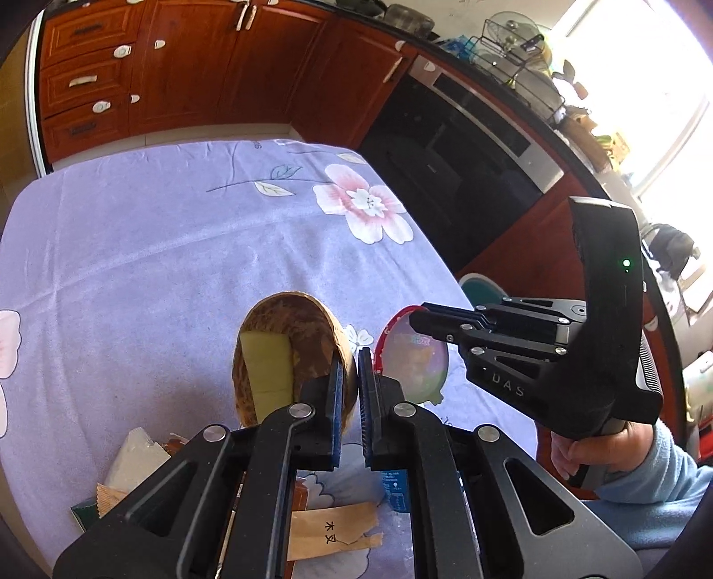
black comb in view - No
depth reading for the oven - 70.1 cm
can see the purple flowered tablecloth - Yes
